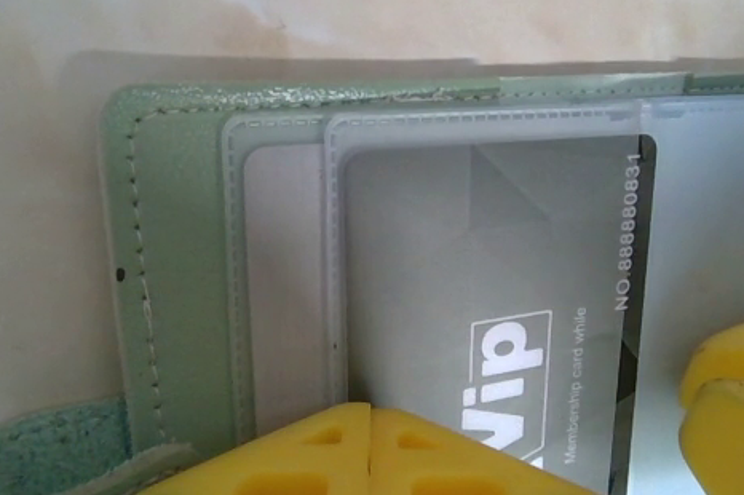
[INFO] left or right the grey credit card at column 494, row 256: Right
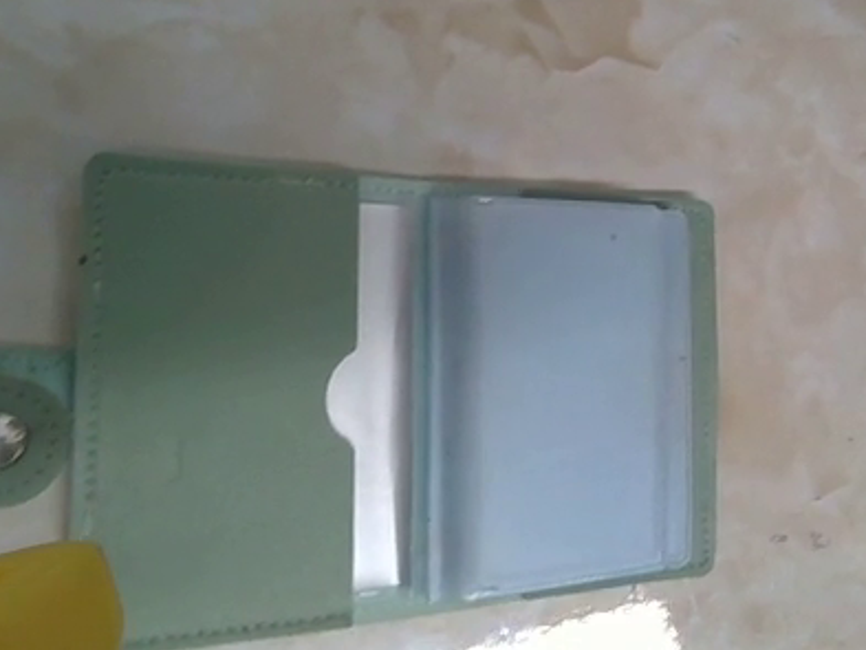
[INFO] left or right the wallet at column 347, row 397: Left
